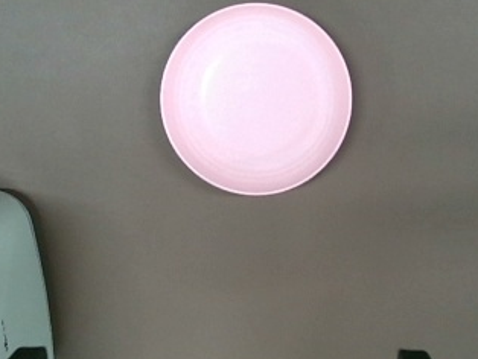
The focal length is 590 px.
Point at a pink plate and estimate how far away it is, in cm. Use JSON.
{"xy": [256, 92], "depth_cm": 63.5}
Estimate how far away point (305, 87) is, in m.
0.63
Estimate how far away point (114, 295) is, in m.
0.68
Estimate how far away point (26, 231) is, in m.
0.64
